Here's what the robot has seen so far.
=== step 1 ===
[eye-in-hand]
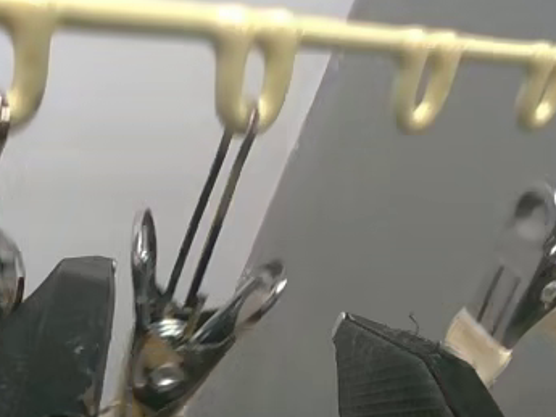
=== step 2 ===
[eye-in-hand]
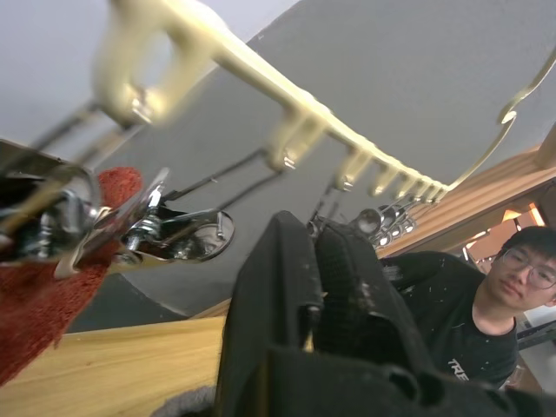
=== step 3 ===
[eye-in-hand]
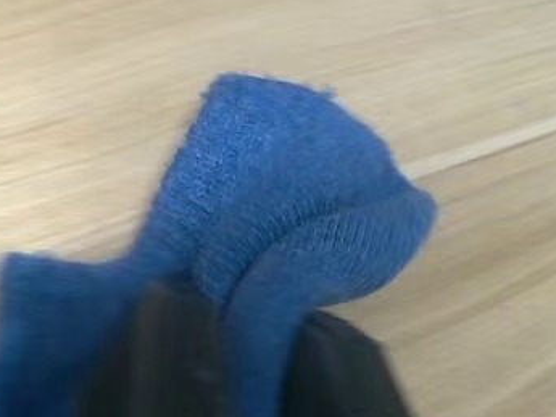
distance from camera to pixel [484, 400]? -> The camera sees pixel [484, 400] at a depth of 130 millimetres.
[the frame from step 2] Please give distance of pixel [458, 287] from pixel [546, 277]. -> Measured in 3D, the distance from pixel [458, 287] to pixel [546, 277] is 187 millimetres.
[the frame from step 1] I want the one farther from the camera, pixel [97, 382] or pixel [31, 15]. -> Of pixel [97, 382] and pixel [31, 15], the camera is farther from pixel [31, 15].
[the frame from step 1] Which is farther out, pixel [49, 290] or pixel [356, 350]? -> Of pixel [49, 290] and pixel [356, 350], the one sitting further away is pixel [356, 350].
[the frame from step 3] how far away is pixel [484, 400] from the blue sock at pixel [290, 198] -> The distance of the blue sock at pixel [290, 198] from pixel [484, 400] is about 59 millimetres.
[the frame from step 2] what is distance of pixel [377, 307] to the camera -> Pixel [377, 307] has a depth from the camera of 67 millimetres.
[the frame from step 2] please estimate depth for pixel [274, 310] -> Pixel [274, 310] sits 65 millimetres from the camera.
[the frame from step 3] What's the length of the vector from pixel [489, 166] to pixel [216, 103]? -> The Euclidean distance from pixel [489, 166] to pixel [216, 103] measures 74 millimetres.
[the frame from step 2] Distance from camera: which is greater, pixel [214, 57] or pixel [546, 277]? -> Looking at pixel [214, 57] and pixel [546, 277], the one further back is pixel [546, 277].
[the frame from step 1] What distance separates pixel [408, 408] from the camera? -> The z-distance from the camera to pixel [408, 408] is 82 millimetres.
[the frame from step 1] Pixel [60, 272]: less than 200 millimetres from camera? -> yep
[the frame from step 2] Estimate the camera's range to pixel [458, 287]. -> The z-distance from the camera to pixel [458, 287] is 867 millimetres.
